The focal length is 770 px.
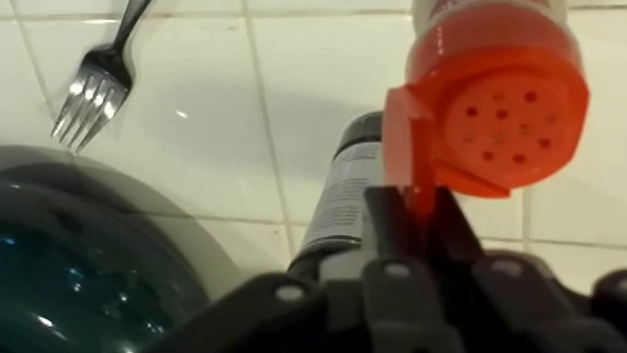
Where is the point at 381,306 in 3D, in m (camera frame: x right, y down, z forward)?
(0.010, 0.019, 0.116)

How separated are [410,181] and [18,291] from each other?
0.830 feet

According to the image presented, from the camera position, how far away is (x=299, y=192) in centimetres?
36.2

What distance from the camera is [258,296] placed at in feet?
0.392

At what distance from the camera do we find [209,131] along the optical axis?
0.354m

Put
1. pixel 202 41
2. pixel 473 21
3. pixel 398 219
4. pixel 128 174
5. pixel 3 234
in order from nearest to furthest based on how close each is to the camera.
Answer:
pixel 398 219 < pixel 473 21 < pixel 202 41 < pixel 3 234 < pixel 128 174

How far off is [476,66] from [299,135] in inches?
7.08

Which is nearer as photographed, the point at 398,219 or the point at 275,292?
the point at 275,292

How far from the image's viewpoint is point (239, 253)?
0.399 m

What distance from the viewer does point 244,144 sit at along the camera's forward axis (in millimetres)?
354

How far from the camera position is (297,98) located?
1.085 ft

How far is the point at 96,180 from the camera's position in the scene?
1.294ft

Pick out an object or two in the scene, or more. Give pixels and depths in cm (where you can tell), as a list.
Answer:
- green kettle (17, 265): 35.5 cm
- spice shaker (489, 42): 16.9 cm
- dark-capped spice jar (347, 197)

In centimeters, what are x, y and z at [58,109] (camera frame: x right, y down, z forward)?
(-12.5, -3.3, 37.1)

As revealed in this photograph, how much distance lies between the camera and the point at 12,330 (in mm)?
350

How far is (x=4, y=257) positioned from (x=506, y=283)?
290 mm

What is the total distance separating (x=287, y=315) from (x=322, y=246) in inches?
5.77

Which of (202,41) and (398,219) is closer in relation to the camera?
(398,219)
